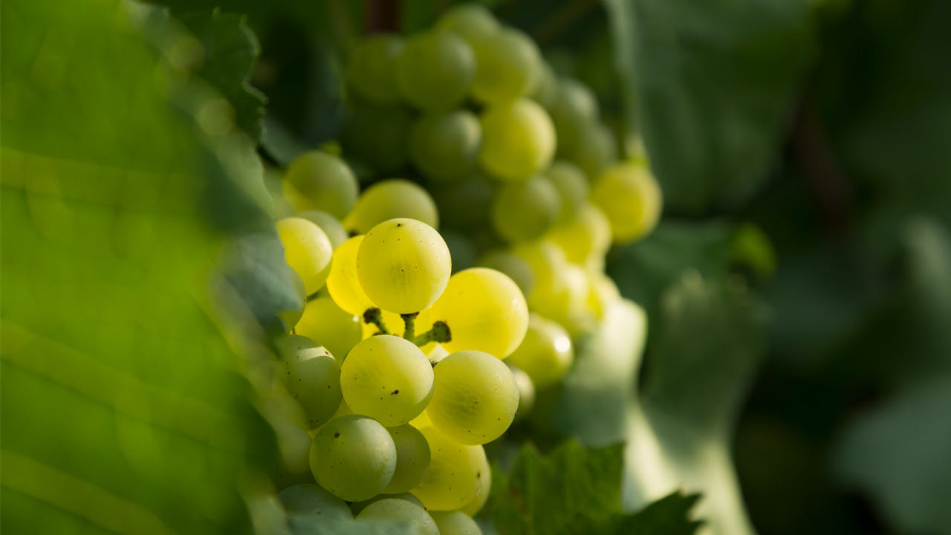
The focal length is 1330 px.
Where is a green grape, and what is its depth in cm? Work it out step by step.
Position in the image: (482, 312)
Endpoints: (446, 290), (523, 336)
Size in pixels = √((523 − 446)² + (336 − 290)²) = 90 px
Actual size ≈ 1.4 cm
Depth = focal length × actual size ÷ size in pixels = 1330 × 1.4 ÷ 90 = 20.7 cm
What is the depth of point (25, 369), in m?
0.153
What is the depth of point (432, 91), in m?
0.249
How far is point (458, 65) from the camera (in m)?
0.249
